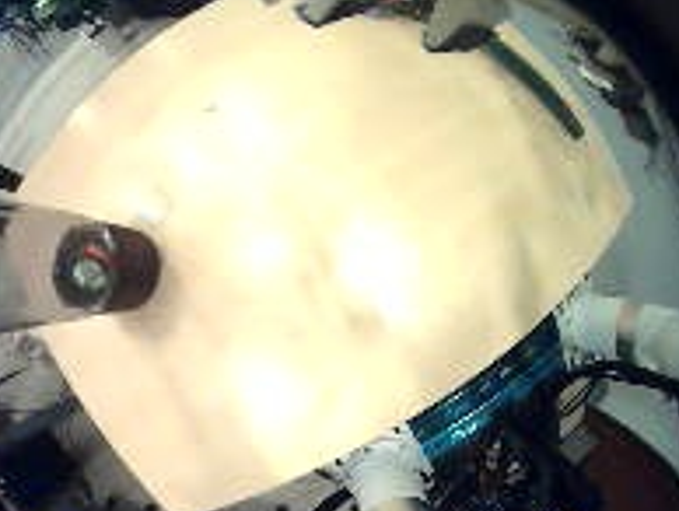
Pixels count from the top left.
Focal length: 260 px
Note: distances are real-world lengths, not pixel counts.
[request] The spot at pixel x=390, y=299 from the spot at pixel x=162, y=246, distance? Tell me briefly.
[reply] Somewhere around 304mm.
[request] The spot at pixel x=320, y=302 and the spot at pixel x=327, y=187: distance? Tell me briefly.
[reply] Close to 143mm.
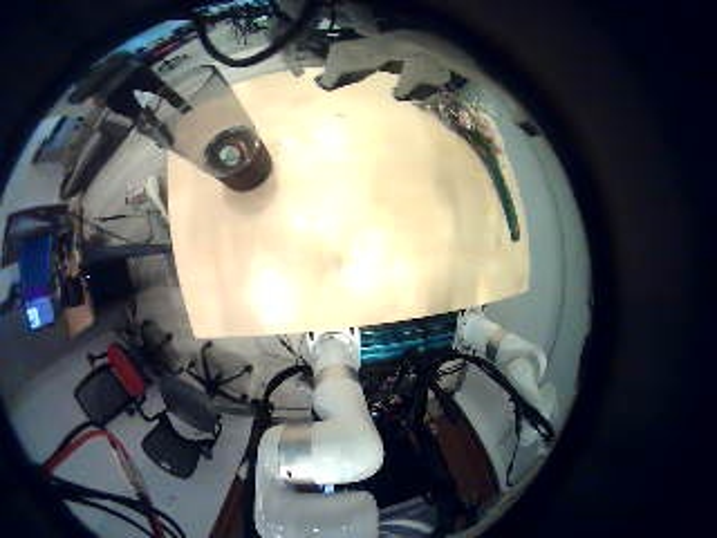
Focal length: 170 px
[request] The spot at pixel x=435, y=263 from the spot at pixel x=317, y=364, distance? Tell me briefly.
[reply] Somewhere around 363mm.
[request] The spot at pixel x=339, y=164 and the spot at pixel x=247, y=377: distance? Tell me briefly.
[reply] Close to 1559mm.
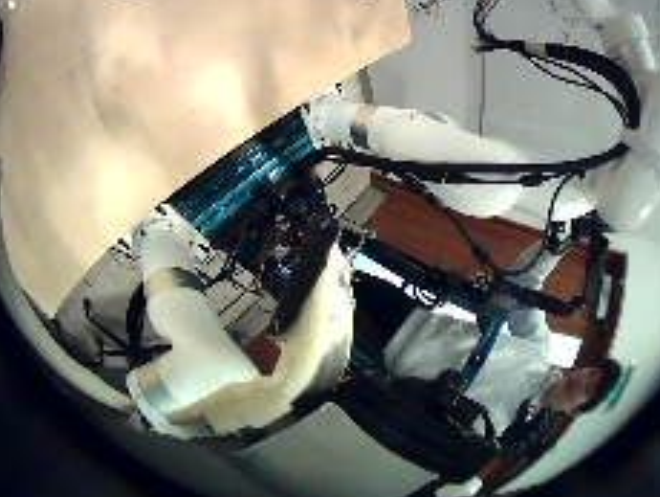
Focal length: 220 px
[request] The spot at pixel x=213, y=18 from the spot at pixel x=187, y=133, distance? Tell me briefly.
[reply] Somewhere around 179mm.
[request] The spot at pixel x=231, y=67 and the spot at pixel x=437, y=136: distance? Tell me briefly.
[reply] Close to 338mm.
